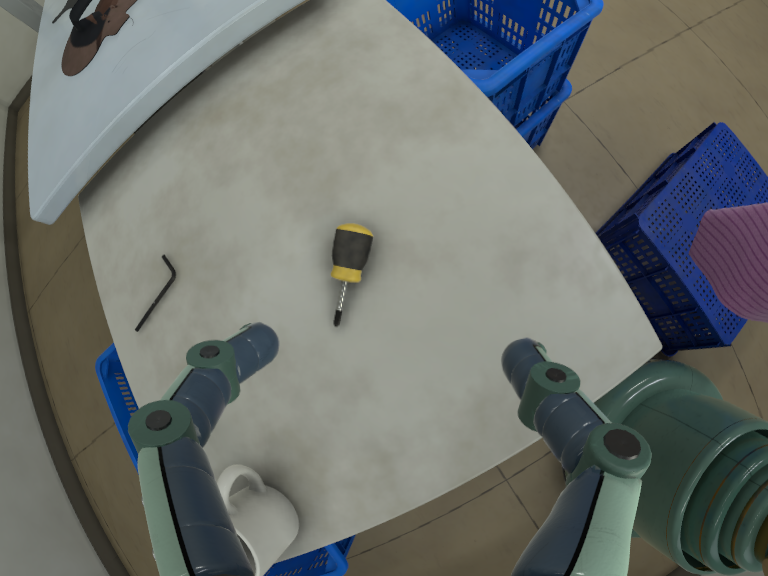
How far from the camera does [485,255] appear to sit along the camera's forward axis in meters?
0.340

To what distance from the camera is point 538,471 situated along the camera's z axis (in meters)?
0.919

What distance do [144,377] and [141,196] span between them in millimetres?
233

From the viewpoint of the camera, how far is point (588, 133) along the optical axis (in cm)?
99.6

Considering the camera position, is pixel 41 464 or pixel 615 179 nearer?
pixel 615 179

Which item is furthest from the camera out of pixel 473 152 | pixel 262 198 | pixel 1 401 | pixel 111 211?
pixel 1 401

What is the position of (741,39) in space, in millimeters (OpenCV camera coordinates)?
(1520, -1057, 889)

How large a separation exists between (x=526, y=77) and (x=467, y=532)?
3.641 ft

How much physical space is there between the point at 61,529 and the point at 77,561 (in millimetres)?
151

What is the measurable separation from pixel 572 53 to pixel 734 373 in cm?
102.8

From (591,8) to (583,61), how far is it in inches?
27.67

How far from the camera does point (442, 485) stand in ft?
1.056

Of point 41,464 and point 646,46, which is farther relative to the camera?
point 41,464

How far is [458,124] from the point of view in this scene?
35.9 cm

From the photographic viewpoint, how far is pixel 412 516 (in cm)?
96.9

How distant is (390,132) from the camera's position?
1.220 ft

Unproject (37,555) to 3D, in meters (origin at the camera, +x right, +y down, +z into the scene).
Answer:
(-1.353, 1.044, 0.807)

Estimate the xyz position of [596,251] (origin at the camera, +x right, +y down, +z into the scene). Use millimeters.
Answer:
(196, -34, 320)

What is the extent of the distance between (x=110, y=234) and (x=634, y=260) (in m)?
1.011

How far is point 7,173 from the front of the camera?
155.7 cm

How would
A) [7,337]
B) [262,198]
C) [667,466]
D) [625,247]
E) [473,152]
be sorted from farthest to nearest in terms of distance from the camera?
[7,337], [625,247], [667,466], [262,198], [473,152]

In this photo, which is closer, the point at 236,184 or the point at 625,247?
the point at 236,184

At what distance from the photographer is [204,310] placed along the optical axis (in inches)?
15.35
